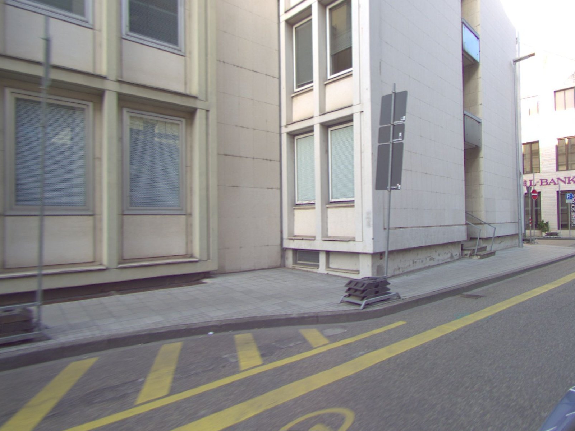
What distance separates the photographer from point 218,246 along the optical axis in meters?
9.26

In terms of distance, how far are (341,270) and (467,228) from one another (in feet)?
25.4

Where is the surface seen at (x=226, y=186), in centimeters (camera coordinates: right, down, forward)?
(-160, -74, 947)

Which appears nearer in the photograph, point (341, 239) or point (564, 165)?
point (341, 239)

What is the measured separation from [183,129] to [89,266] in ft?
11.7

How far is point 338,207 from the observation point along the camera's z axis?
366 inches

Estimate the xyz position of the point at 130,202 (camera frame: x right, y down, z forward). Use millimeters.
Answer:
(-3409, -267, 7805)

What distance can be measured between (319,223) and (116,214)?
4.84 metres

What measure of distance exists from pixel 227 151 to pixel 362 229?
4.04 meters

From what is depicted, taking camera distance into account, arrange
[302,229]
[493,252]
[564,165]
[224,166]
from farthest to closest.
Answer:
[564,165] > [493,252] > [302,229] > [224,166]

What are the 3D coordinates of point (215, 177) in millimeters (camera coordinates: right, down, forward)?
(-1755, -887, 8673)

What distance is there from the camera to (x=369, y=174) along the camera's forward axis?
8294mm

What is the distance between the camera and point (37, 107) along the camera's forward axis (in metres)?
6.89

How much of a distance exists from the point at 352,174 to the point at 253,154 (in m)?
2.80

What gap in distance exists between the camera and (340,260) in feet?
30.5

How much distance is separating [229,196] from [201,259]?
1886mm

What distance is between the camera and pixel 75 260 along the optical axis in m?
7.15

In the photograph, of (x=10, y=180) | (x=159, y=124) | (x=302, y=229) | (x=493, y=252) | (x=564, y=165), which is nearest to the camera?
(x=10, y=180)

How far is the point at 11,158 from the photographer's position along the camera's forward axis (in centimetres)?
649

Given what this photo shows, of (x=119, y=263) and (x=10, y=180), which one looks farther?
(x=119, y=263)

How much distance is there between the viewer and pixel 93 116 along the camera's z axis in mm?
7366

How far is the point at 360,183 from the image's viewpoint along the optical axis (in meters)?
8.50

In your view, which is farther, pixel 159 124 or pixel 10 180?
pixel 159 124
